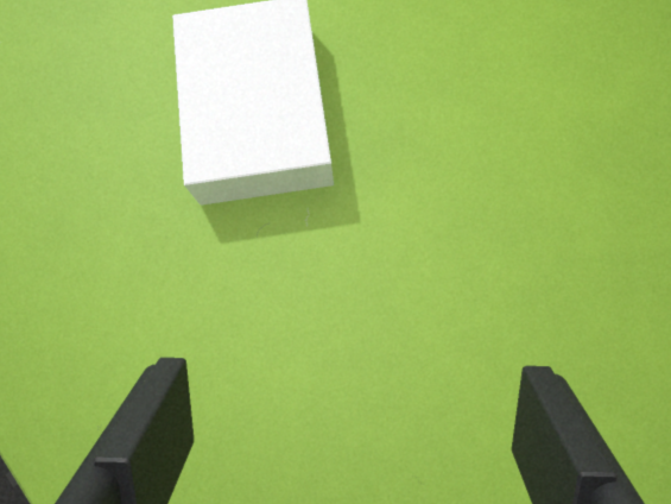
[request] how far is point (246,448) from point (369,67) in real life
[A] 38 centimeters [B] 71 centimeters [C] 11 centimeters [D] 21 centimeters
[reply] D
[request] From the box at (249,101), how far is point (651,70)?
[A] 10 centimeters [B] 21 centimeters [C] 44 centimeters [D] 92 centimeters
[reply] B
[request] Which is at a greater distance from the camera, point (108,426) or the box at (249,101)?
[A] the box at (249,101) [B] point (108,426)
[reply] A
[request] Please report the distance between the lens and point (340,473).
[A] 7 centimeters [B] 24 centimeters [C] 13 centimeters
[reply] B
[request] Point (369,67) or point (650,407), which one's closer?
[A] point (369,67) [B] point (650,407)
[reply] B
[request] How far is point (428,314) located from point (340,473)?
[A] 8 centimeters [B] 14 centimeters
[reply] A
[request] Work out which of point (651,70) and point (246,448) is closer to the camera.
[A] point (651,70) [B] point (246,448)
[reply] B
